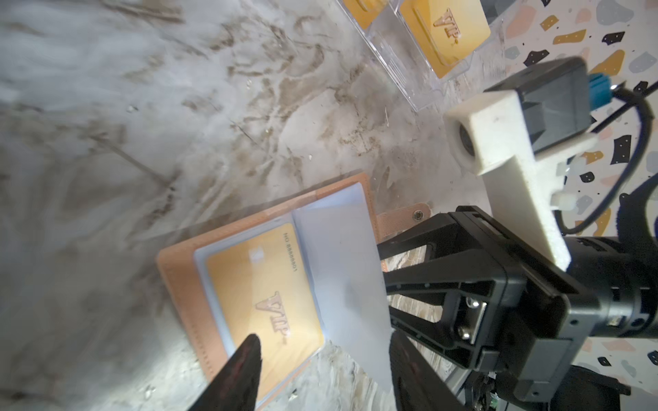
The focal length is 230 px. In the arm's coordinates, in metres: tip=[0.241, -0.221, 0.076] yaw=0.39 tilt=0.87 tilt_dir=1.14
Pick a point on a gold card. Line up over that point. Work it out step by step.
Gold card: pixel (257, 273)
Spot straight below the gripper: (261, 309)
Error right in the image ≈ -0.003 m
Error up in the image ≈ 0.021 m
Image right, in the arm's axes = (cos(yaw), sin(yaw)) = (cos(0.39), sin(0.39)) = (0.925, 0.380)
Image up, in the arm's axes = (-sin(yaw), cos(yaw)) = (-0.380, 0.925)
Move = error right × image right + error up × image up = -0.003 × (0.925, 0.380) + 0.021 × (-0.380, 0.925) = (-0.011, 0.018) m
Target = tip + move = (0.241, -0.221) + (-0.011, 0.018) = (0.230, -0.203) m
Length of the move = √((-0.011)² + 0.018²) = 0.021 m
Lined up before the move (within 0.02 m)? 0.021 ≥ 0.02, so no
